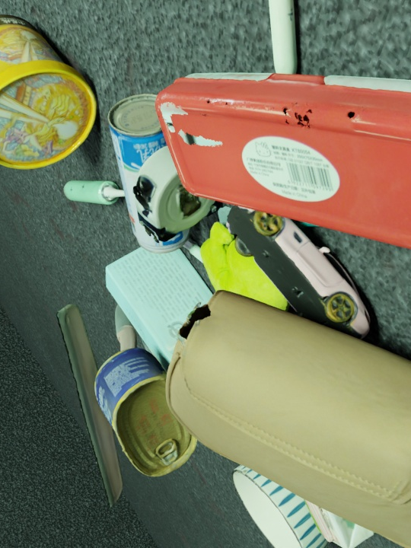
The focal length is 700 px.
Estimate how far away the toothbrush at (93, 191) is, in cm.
78.7
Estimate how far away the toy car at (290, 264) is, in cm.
46.3
